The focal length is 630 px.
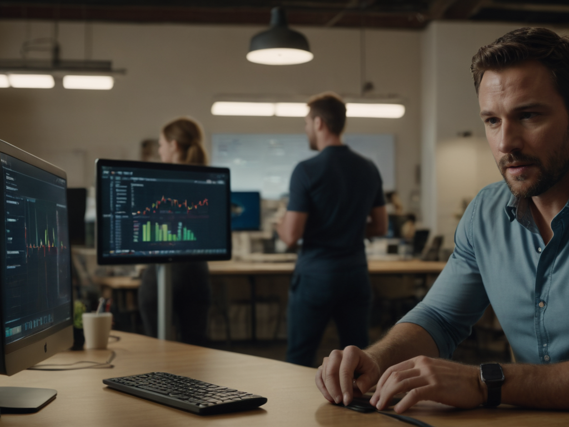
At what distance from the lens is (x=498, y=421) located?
1014mm

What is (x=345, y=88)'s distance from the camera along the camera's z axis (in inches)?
308

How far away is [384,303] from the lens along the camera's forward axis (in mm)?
5607

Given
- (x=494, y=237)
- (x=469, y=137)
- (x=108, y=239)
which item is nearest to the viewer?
(x=494, y=237)

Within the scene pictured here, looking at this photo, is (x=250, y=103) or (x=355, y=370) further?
(x=250, y=103)

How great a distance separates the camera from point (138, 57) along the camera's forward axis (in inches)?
298

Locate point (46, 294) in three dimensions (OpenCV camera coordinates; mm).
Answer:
(-493, 167, 1323)

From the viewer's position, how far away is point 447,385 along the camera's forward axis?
1056 mm

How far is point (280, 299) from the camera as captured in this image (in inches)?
222

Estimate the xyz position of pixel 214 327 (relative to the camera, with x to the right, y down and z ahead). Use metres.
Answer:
(-0.66, 1.07, 5.95)

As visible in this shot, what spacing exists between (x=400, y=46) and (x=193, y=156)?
559cm

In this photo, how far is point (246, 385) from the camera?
136 centimetres

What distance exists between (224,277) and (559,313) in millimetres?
4345

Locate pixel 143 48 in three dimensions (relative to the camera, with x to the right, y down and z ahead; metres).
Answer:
(-1.68, -1.97, 7.58)

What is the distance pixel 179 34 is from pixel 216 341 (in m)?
3.82

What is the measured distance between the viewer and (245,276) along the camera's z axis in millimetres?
5459

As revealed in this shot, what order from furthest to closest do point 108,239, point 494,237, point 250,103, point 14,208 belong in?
point 250,103, point 108,239, point 494,237, point 14,208

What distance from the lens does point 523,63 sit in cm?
123

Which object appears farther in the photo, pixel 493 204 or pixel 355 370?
pixel 493 204

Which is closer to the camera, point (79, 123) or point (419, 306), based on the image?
point (419, 306)

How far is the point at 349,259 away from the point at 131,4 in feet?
15.0

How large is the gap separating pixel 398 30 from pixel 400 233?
3.12 metres

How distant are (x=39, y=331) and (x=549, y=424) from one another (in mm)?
957
